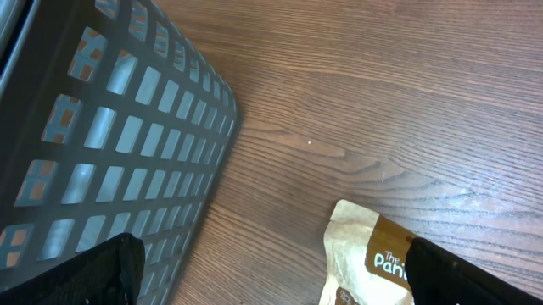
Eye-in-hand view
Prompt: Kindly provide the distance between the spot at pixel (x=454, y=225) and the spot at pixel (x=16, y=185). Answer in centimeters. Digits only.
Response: 34.4

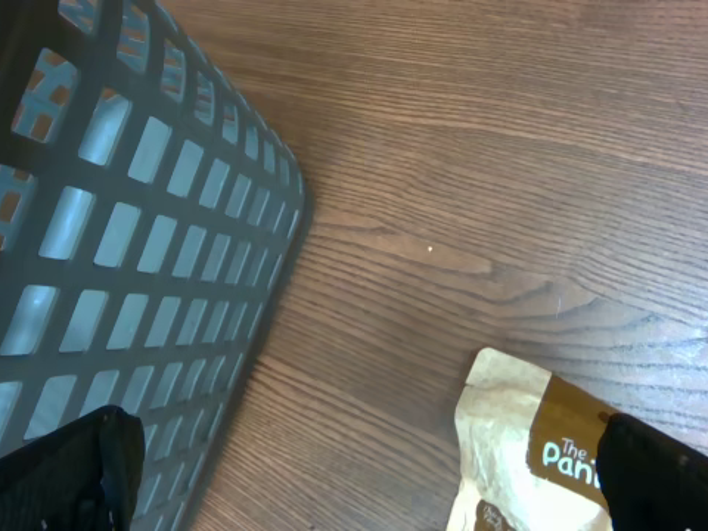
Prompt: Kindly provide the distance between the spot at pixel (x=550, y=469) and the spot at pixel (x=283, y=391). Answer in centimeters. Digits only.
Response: 19.4

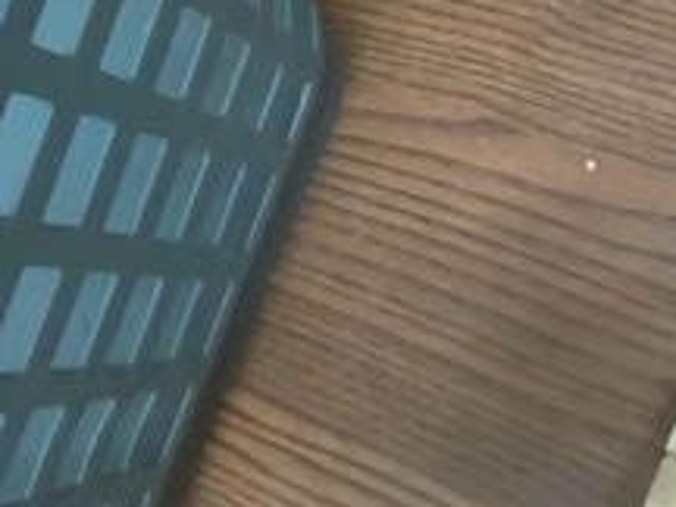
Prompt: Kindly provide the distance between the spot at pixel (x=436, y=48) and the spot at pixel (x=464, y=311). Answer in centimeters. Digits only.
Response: 9.4

